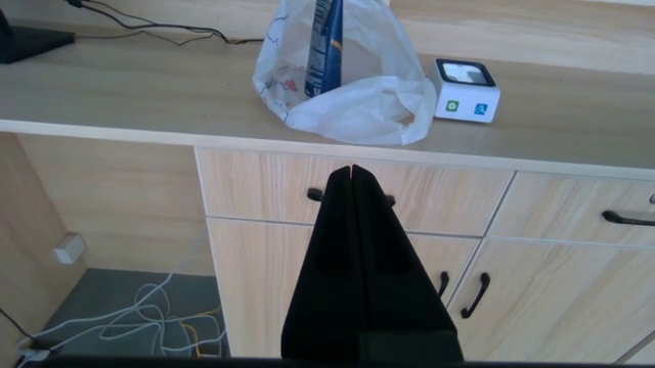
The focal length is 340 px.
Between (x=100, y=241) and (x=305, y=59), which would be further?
(x=100, y=241)

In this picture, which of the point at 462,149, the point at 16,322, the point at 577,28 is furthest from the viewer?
the point at 16,322

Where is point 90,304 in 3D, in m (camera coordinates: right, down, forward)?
(-0.896, 0.405, 1.228)

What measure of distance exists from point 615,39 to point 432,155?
0.720 m

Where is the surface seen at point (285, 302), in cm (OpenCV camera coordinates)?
(-9.7, 21.4, 66.4)

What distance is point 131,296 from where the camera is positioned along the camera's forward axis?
4.135 ft

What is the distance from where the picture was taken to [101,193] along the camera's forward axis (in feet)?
3.643

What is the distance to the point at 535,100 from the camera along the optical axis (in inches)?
25.58

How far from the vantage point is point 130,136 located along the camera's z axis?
43.9 centimetres

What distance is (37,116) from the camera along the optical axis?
1.458 feet

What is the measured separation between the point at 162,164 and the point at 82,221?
434mm

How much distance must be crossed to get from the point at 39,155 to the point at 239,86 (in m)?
0.859

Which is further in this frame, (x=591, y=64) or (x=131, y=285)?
(x=131, y=285)

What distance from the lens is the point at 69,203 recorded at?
113.4 cm

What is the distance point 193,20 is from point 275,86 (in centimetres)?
47.6

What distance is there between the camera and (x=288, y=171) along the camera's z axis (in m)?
0.474

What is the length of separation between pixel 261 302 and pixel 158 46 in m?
0.583

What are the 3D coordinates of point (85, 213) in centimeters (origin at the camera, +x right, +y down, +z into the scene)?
(-86.7, 6.8, 116.1)

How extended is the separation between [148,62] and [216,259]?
39.7 centimetres

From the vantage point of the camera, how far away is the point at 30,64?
0.585 metres

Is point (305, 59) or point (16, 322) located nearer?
point (305, 59)

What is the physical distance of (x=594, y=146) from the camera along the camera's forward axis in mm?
516

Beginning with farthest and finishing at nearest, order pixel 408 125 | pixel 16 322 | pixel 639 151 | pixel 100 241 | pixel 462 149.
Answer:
pixel 100 241 > pixel 16 322 > pixel 639 151 > pixel 462 149 > pixel 408 125
